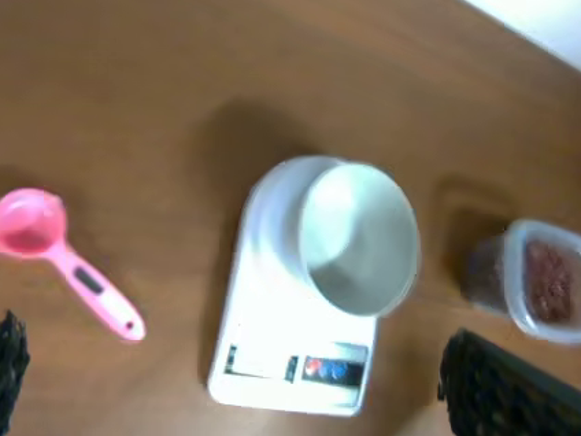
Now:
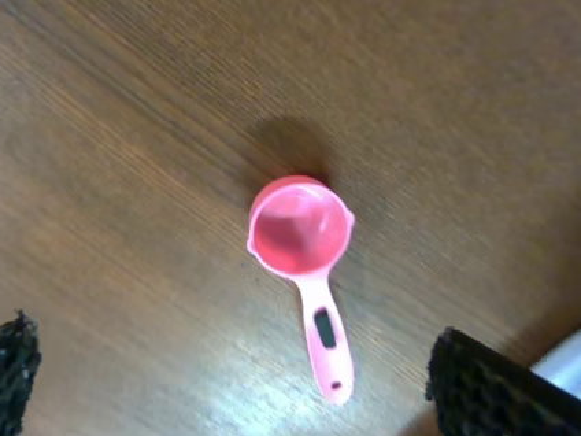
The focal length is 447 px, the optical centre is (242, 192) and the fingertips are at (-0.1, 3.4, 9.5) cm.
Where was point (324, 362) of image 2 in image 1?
[102, 307]
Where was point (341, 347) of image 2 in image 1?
[110, 290]
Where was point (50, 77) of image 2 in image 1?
out of view
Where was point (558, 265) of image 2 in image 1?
[209, 179]
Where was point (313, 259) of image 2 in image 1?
[49, 236]
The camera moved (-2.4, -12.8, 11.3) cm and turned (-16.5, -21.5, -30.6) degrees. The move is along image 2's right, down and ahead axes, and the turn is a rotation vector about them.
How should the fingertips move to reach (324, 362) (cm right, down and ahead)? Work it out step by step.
In image 1: (102, 307)
Lens distortion: small
With the camera's turn undone = (102, 307) rotated by (16.5, 21.5, 30.6) degrees = (265, 139)
Shift in y = 139 - 362 = -223 px
Pixels from centre = 139 - 192 = -53 px
Depth = (focal length * move down - pixels from centre * move ahead) / shift = (447 * (-12.8) - (-53) * 11.3) / (-223) = (-5721.6 - (-598.9)) / (-223) = -5122.7 / (-223) = 23.0 cm
Right of the camera = (x - centre x) * depth / focal length = (324 - 242) * 23.0 / 447 = 4.2 cm
Down from the camera = (y - centre y) * depth / focal length = (362 - 192) * 23.0 / 447 = 8.7 cm
From the fingertips = (right, down, depth) - fingertips = (4.2, 8.7, 23.0) - (-0.1, 3.4, 9.5) = (4.3, 5.3, 13.5) cm
Between the fingers? no
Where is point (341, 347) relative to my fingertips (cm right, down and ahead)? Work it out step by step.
In image 1: (110, 290)
Lens distortion: small
With the camera's turn undone = (110, 290) rotated by (16.5, 21.5, 30.6) degrees = (279, 129)
Shift in y = 129 - 347 = -218 px
Pixels from centre = 129 - 192 = -63 px
Depth = (focal length * move down - pixels from centre * move ahead) / shift = (447 * (-12.8) - (-63) * 11.3) / (-218) = (-5721.6 - (-711.9)) / (-218) = -5009.7 / (-218) = 23.0 cm
Right of the camera = (x - centre x) * depth / focal length = (341 - 242) * 23.0 / 447 = 5.1 cm
Down from the camera = (y - centre y) * depth / focal length = (347 - 192) * 23.0 / 447 = 8.0 cm
From the fingertips = (right, down, depth) - fingertips = (5.1, 8.0, 23.0) - (-0.1, 3.4, 9.5) = (5.2, 4.6, 13.5) cm
Between the fingers? no
